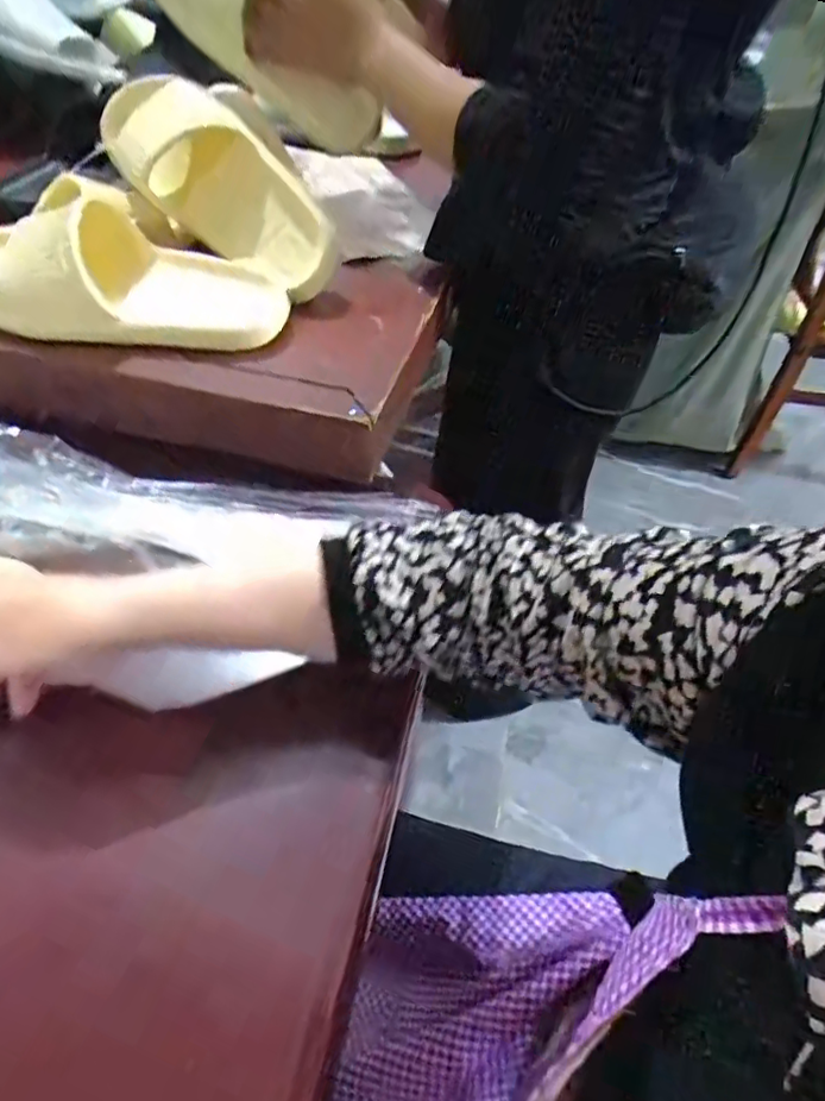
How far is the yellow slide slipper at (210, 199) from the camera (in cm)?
60.5
